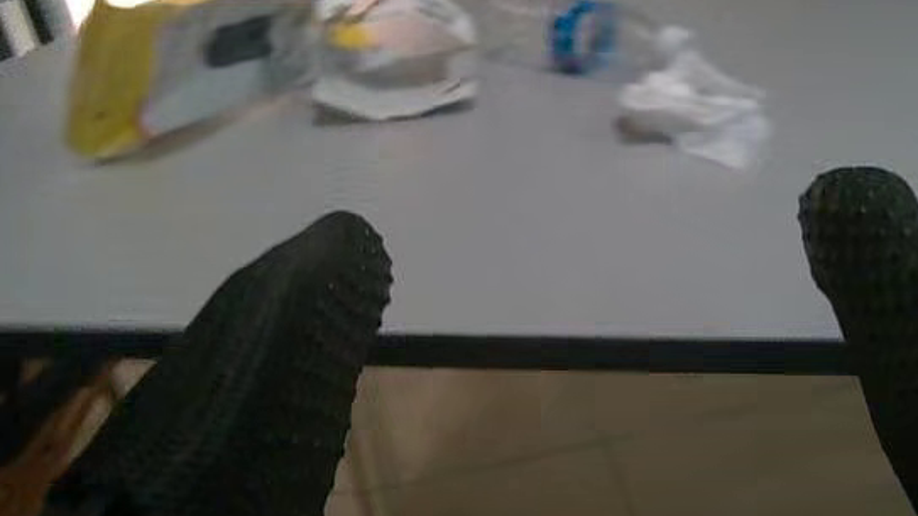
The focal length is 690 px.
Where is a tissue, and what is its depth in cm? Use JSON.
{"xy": [697, 110], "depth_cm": 33.5}
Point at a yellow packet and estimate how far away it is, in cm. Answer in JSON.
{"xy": [195, 44], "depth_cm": 38.7}
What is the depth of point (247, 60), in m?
0.42
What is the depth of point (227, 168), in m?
0.35
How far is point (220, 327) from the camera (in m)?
0.07
